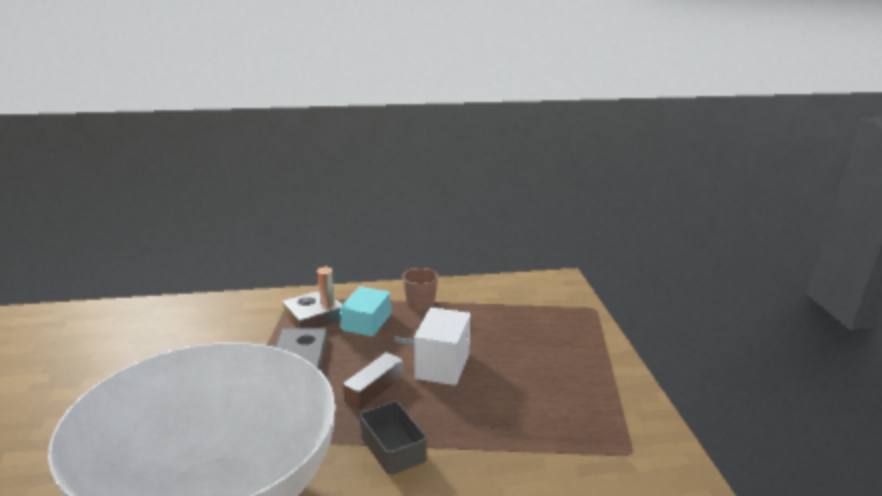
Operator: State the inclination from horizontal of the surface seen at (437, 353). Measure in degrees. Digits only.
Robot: 90
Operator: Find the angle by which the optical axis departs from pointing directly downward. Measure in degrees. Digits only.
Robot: 64
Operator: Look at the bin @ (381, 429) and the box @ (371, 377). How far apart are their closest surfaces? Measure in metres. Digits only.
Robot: 0.041
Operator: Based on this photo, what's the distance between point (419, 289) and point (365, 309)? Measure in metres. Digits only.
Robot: 0.090
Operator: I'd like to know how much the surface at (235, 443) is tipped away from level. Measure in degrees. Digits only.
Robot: 38
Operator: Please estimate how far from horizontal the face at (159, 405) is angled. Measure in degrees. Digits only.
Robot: 57
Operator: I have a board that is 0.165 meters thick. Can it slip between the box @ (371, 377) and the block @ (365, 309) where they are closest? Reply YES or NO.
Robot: NO
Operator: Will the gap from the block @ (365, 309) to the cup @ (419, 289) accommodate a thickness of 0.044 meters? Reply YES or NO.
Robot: NO
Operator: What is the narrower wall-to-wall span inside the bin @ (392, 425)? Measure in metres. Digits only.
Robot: 0.046
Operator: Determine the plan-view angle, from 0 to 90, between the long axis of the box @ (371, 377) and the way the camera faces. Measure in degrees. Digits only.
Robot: 35
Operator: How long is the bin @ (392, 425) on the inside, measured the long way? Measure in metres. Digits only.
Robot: 0.073
